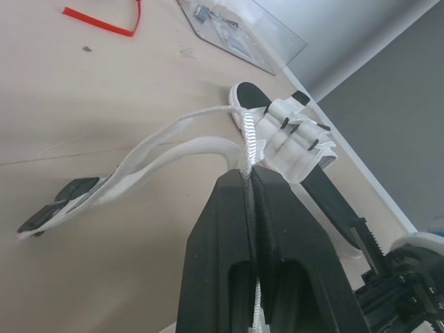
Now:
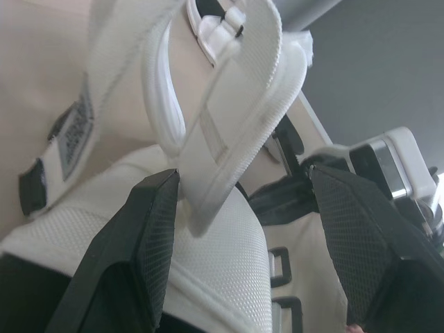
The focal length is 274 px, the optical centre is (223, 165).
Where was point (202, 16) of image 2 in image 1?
[243, 107]
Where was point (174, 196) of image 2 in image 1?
out of view
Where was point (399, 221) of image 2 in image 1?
on the gripper
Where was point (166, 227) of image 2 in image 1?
out of view
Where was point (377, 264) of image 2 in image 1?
on the gripper
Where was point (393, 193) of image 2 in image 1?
out of view
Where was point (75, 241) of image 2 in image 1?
out of view
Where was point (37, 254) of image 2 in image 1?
out of view
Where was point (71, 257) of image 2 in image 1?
out of view
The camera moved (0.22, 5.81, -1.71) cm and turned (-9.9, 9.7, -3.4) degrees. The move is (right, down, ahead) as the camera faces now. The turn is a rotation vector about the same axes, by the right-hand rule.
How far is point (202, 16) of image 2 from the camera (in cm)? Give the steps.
Same point in image 1: (243, 107)
Lens distortion: small
Corrected for the turn = (243, 107) rotated by (9.9, -9.7, 3.4) degrees = (201, 55)
Disparity in y = 55 - 16 = 39 px
Pixels from centre = 55 - 165 = -110 px
Depth = (focal length · move down - pixels from centre · move ahead) / disparity = (274 · 5.81 - (-110) · (-1.71)) / 39 = (1591.94 - 188.1) / 39 = 1403.84 / 39 = 36.0 cm
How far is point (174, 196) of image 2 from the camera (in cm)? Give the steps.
Same point in image 1: out of view, so can't triangulate
Estimated depth ≈ 9.0 cm
